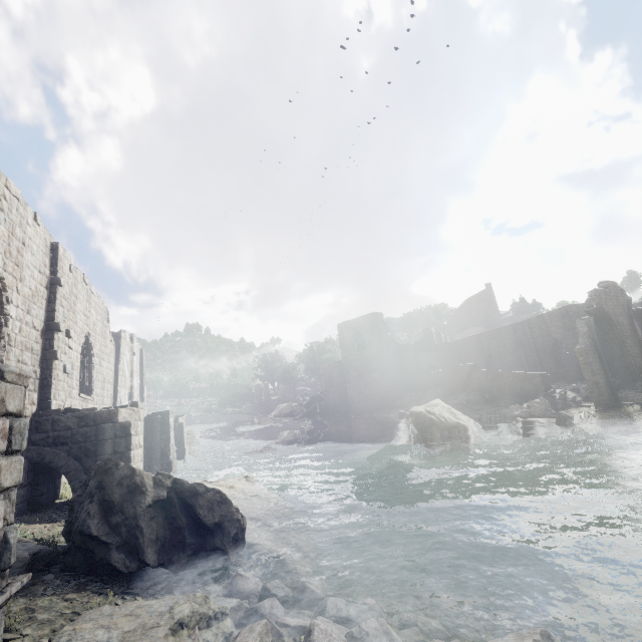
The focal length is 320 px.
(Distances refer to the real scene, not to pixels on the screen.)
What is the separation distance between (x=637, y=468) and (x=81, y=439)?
71.1 ft

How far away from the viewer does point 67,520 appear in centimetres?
770

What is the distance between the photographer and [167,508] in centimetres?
752

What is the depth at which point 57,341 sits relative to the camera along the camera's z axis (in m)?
12.0

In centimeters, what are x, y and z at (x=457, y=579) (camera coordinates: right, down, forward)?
(318, 601, 746)

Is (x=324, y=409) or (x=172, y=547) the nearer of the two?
(x=172, y=547)

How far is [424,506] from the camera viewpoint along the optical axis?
13.0 metres

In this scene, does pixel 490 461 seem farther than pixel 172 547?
Yes

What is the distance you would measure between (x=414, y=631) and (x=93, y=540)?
6348mm

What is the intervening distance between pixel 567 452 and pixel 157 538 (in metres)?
17.9

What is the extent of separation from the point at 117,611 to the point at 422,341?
145ft

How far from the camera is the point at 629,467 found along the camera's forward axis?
45.1ft

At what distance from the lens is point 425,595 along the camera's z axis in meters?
6.80

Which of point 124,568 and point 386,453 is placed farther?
point 386,453

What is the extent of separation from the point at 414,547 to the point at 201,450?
79.8 ft

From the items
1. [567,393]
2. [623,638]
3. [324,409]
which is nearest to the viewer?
[623,638]

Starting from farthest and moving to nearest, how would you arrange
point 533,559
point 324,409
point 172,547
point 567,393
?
1. point 324,409
2. point 567,393
3. point 533,559
4. point 172,547

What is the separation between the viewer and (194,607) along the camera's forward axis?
516 cm

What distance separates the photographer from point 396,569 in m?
7.88

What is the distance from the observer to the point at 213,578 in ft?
23.0

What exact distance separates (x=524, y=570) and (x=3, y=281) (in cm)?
1595

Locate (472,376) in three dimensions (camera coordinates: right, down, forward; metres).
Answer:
(14.01, 5.13, 29.59)

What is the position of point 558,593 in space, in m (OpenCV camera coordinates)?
(4.90, 5.63, 6.64)
